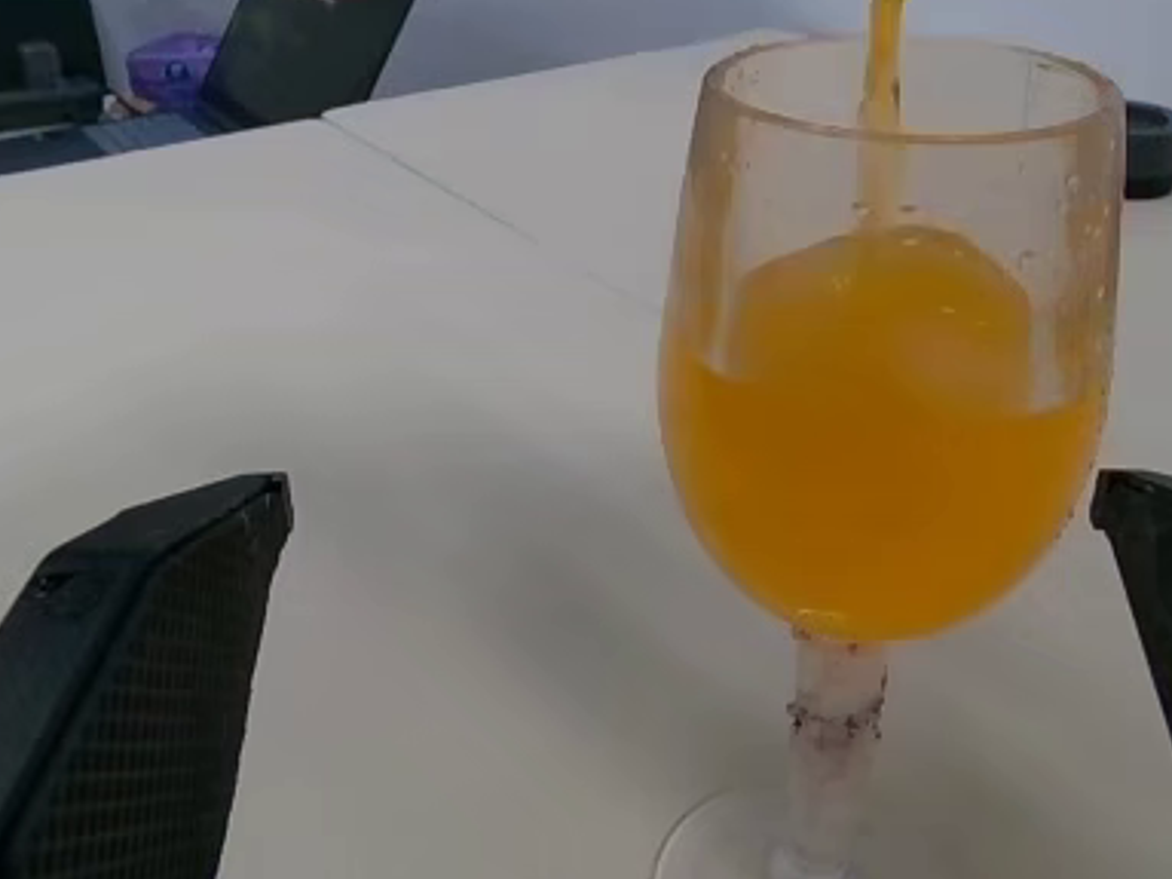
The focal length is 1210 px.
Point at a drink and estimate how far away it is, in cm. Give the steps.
Position in the image: (876, 464)
Edge pixels: (690, 514), (1038, 370)
Size in pixels = sqrt((1038 - 690)^2 + (514 - 370)^2) = 377 px
Actual size ≈ 5.9 cm
Distance = focal length * actual size / size in pixels = 1210 * 5.9 / 377 = 18.9 cm
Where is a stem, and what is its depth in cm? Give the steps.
Position in the image: (843, 678)
Edge pixels: (789, 770), (868, 779)
Size in pixels = sqrt((868 - 789)^2 + (779 - 770)^2) = 80 px
Actual size ≈ 1.5 cm
Distance = focal length * actual size / size in pixels = 1210 * 1.5 / 80 = 22.7 cm
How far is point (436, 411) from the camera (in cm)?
43.4
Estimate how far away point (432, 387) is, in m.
0.450
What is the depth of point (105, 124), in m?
1.080
